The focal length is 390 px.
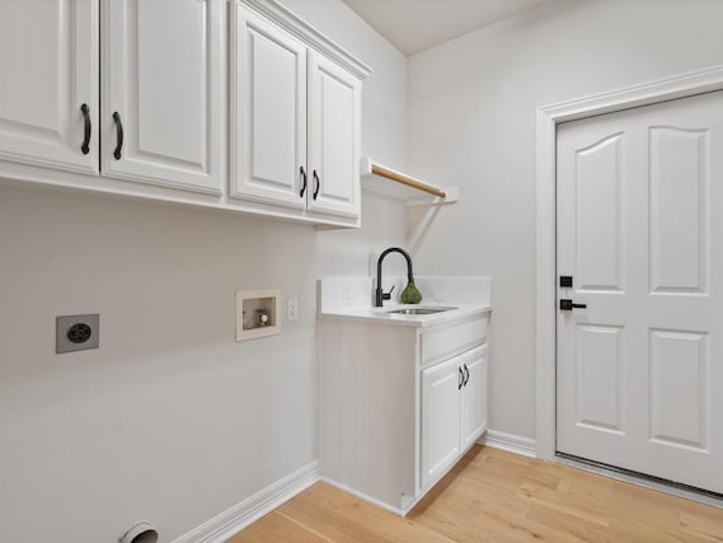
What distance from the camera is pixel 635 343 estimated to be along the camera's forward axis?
6.81ft

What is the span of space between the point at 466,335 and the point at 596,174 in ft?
3.84

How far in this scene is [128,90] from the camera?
1060mm

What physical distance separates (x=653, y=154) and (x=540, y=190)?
1.84 feet

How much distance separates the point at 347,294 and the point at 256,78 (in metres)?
1.23

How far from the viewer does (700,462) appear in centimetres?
191

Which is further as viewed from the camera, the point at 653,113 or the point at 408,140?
the point at 408,140

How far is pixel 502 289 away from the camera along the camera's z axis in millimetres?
2456

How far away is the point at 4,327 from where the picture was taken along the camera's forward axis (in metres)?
1.09

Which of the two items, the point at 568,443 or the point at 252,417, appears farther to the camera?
the point at 568,443

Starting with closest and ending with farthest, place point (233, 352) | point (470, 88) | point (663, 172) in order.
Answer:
point (233, 352) < point (663, 172) < point (470, 88)

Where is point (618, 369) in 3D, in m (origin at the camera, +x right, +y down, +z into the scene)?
(1.42, 0.54, 2.13)

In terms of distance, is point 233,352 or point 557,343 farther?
point 557,343

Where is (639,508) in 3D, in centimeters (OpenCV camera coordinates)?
(131, 111, 182)

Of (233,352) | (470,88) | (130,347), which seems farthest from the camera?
(470,88)

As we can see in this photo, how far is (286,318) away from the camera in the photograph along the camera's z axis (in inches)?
76.0

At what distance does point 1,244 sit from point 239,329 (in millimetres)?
840

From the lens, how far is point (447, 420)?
1.96 meters

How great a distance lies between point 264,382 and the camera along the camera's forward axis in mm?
1817

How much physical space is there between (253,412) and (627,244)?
2111 mm

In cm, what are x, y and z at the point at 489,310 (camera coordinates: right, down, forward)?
(83, 25, 249)

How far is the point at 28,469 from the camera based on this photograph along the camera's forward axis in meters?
1.13

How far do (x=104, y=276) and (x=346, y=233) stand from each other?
1286mm
